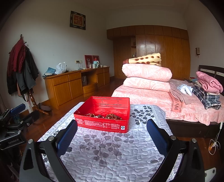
which farther the point at (78,125) vs the point at (107,38) ... the point at (107,38)
which farther the point at (112,104) vs the point at (164,119) ... the point at (112,104)
which farther the point at (149,106) vs the point at (133,144) ... the point at (149,106)
the point at (148,109) depth from viewpoint ... 50 centimeters
d(the point at (78,125), the point at (133,144)) ... 26 centimeters
